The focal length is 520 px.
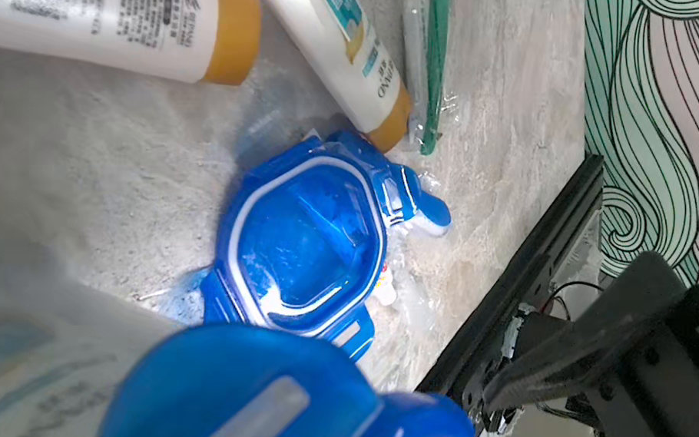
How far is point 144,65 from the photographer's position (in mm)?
177

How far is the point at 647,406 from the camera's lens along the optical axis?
0.19 meters

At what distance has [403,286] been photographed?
33.0cm

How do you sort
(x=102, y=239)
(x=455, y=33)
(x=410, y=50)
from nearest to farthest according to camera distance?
(x=102, y=239) → (x=410, y=50) → (x=455, y=33)

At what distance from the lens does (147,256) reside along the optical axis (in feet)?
0.68

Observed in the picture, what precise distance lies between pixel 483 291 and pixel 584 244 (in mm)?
273

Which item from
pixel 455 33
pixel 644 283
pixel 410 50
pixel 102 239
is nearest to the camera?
pixel 644 283

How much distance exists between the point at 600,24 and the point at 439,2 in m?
0.41

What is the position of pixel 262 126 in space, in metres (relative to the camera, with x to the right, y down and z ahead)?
(-0.034, -0.036, 0.232)

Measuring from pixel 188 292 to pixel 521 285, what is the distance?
34.6cm

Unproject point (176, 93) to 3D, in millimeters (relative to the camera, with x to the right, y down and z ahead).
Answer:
(-59, -42, 203)

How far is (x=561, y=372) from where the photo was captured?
6.79 inches

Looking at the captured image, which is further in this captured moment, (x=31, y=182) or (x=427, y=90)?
(x=427, y=90)

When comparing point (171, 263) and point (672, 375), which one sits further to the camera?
point (171, 263)

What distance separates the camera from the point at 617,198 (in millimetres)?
653

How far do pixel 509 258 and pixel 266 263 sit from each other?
11.36 inches

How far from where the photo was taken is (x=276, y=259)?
0.793ft

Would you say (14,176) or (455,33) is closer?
(14,176)

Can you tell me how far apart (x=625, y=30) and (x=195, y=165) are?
0.55 metres

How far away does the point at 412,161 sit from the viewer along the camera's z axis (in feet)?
1.03

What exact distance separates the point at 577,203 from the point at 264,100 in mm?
472

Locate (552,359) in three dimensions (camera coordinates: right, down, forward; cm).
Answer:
(6.6, 4.3, 15.7)

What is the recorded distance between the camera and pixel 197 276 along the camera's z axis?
0.22 metres
